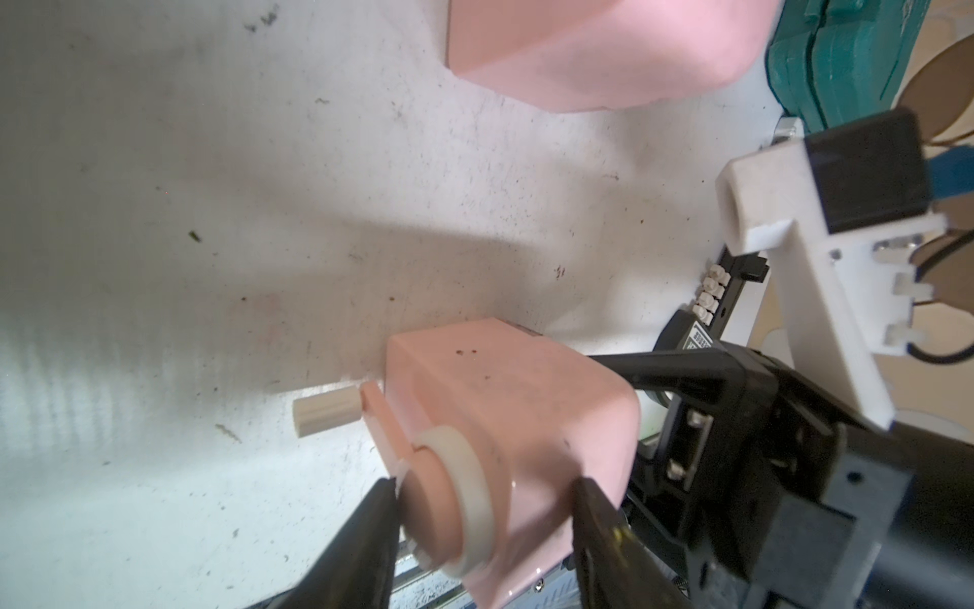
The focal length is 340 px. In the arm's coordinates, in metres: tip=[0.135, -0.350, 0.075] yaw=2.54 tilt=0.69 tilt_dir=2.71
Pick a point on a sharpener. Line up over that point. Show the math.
Sharpener: at (505, 416)
Spot straight below the gripper: (486, 496)
Error right in the image ≈ 0.005 m
Error up in the image ≈ 0.025 m
Image right, in the arm's axes = (cos(yaw), sin(yaw)) = (cos(2.54), sin(2.54)) = (-0.824, 0.566)
Image up, in the arm's axes = (-sin(yaw), cos(yaw)) = (-0.566, -0.824)
Move = error right * image right + error up * image up = 0.005 * (-0.824, 0.566) + 0.025 * (-0.566, -0.824) = (-0.018, -0.018) m
New position = tip + move = (0.135, -0.350) + (-0.018, -0.018) = (0.117, -0.368) m
Length of the move = sqrt((-0.018)^2 + (-0.018)^2) = 0.025 m
Lined up already (within 0.02 m)? 0.025 >= 0.02, so no
